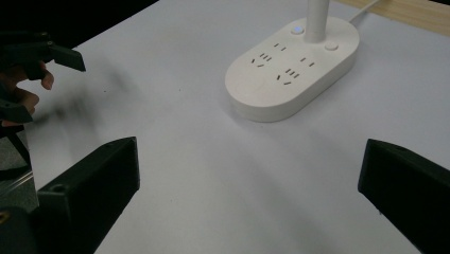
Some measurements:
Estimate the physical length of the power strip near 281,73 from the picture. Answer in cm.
17.7
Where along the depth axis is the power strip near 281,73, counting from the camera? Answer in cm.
26.1
